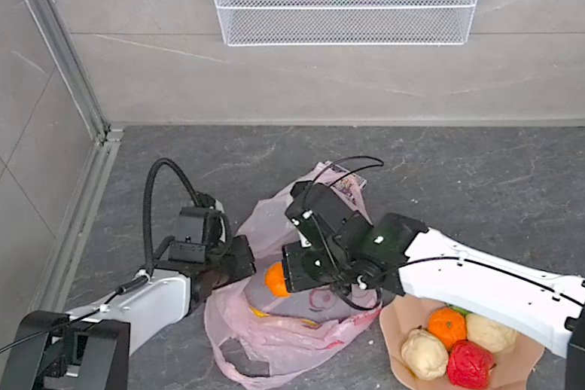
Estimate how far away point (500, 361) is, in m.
0.858
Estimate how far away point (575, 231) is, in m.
1.058
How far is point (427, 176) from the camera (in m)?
1.141
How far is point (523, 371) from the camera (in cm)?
83.9
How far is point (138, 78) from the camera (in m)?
1.175
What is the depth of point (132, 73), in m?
1.164
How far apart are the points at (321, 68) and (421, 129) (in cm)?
26.6
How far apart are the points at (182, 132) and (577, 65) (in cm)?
86.4
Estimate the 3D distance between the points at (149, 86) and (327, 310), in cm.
62.7
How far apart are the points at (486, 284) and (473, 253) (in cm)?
4.1
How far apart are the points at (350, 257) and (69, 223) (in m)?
0.755
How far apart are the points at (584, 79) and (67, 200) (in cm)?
113.5
